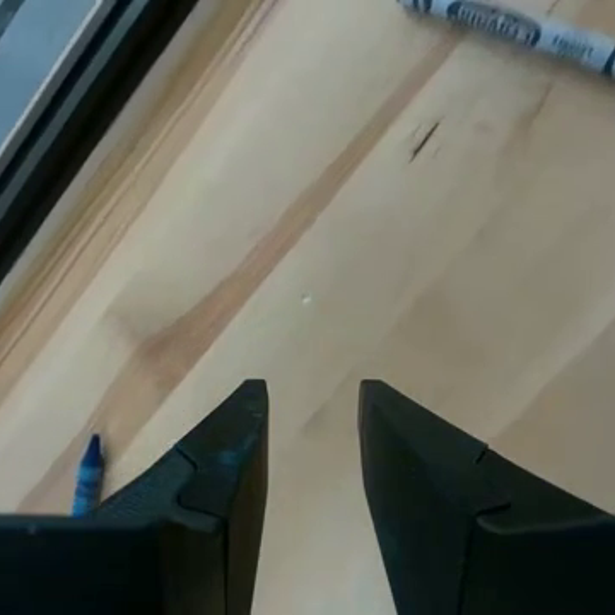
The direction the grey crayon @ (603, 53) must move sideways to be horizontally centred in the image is left.
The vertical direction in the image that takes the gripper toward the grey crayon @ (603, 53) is up.
